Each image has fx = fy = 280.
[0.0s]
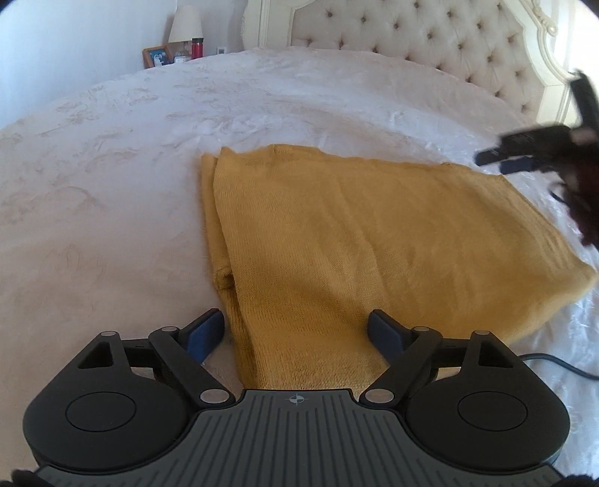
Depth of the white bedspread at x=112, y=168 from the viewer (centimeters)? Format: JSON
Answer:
{"answer_cm": 25.5}
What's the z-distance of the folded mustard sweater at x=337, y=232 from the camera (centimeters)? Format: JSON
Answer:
{"answer_cm": 20.9}
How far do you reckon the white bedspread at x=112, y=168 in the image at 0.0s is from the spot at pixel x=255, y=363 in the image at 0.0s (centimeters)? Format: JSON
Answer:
{"answer_cm": 27.0}
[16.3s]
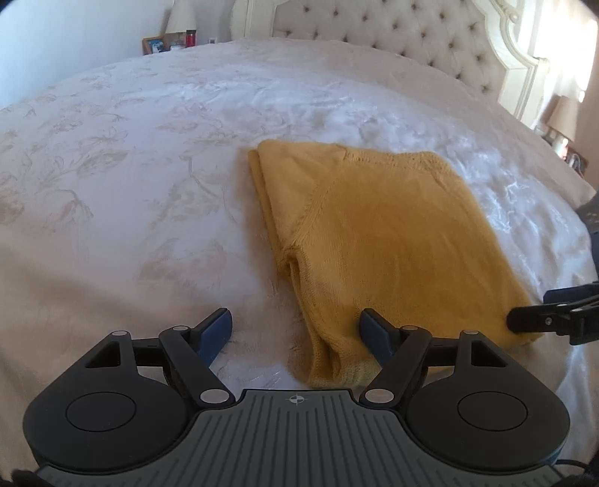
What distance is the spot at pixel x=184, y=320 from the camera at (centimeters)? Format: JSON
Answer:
{"answer_cm": 14.1}
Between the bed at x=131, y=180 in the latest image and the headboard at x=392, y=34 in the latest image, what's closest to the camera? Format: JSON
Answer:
{"answer": "bed"}
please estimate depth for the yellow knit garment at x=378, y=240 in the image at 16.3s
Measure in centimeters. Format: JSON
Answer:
{"answer_cm": 17.6}
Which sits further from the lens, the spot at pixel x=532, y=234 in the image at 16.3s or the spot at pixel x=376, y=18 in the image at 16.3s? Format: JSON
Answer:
{"answer": "spot at pixel x=376, y=18 in the image at 16.3s"}
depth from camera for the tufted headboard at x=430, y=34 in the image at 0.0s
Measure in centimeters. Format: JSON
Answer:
{"answer_cm": 88.1}
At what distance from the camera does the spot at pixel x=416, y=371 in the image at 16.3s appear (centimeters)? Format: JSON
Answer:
{"answer_cm": 7.2}
